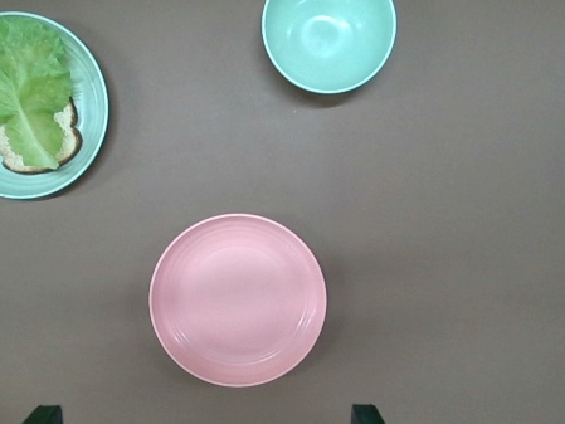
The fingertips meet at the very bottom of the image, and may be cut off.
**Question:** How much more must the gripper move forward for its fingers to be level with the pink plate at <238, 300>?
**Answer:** about 39.8 cm

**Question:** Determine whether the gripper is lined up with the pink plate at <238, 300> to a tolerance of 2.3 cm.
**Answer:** no

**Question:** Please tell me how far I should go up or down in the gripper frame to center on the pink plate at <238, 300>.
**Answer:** 5.2 cm down

